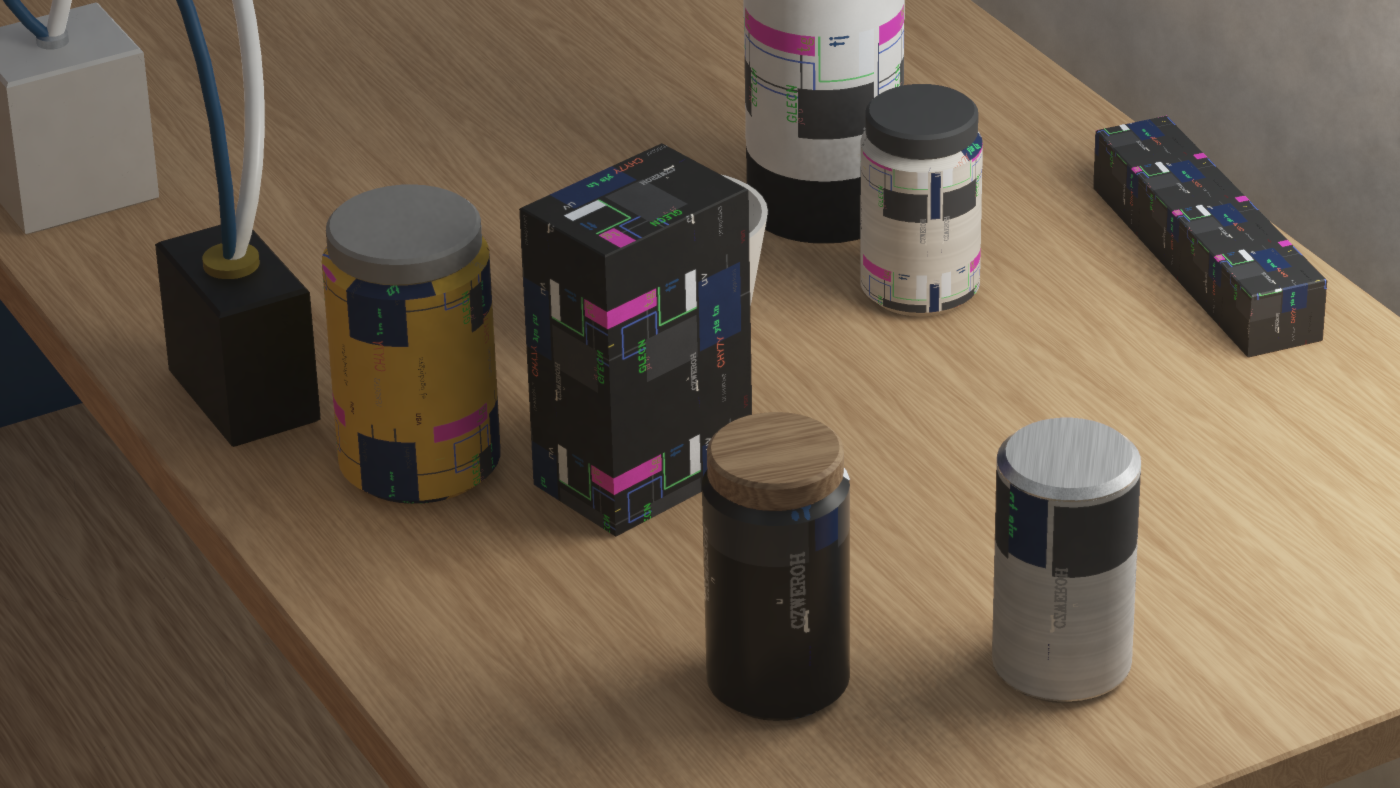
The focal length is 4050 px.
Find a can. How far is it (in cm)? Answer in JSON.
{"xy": [1065, 559], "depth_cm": 184.8}
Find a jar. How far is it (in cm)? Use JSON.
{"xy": [920, 200], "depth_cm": 214.0}
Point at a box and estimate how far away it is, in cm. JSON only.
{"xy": [1210, 236], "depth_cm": 217.5}
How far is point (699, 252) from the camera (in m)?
1.97
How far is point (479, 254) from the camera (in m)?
2.00
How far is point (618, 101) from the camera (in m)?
2.40
